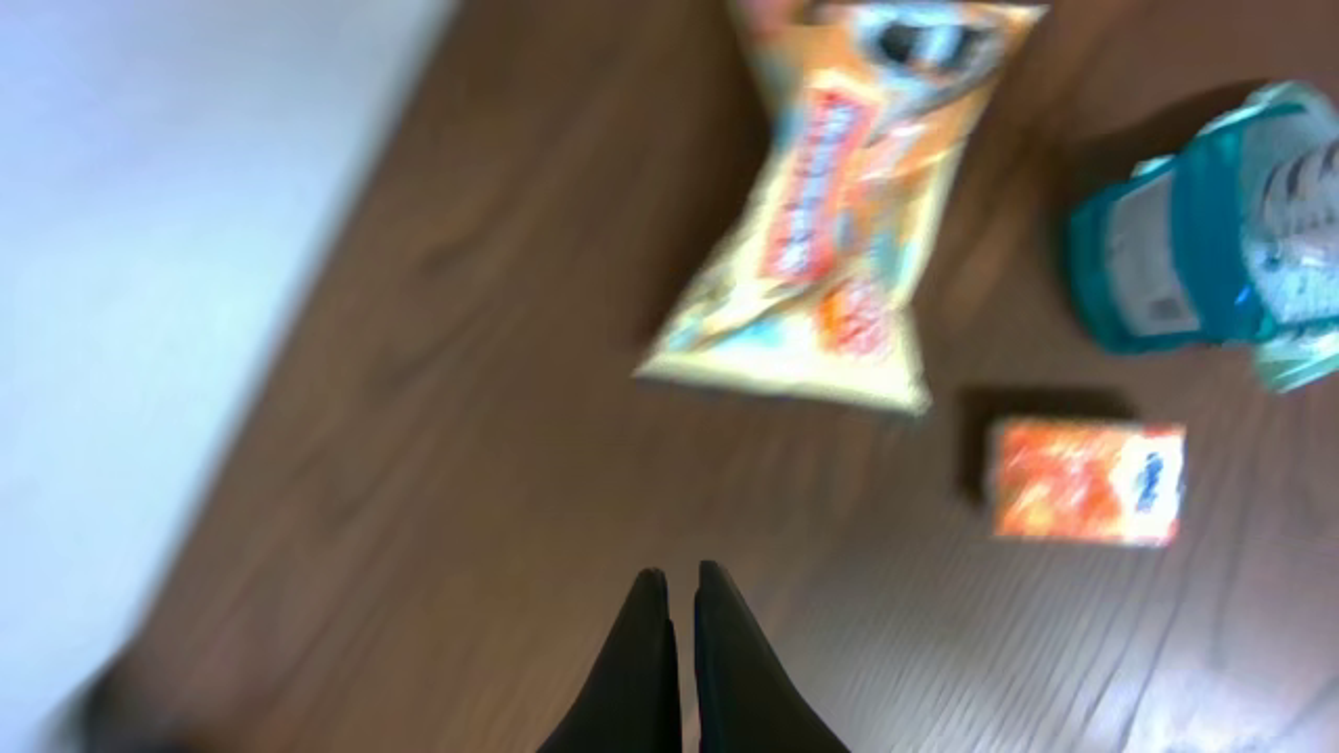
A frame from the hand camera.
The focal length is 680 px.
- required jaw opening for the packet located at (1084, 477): 5.3 centimetres.
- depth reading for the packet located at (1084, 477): 30.4 centimetres.
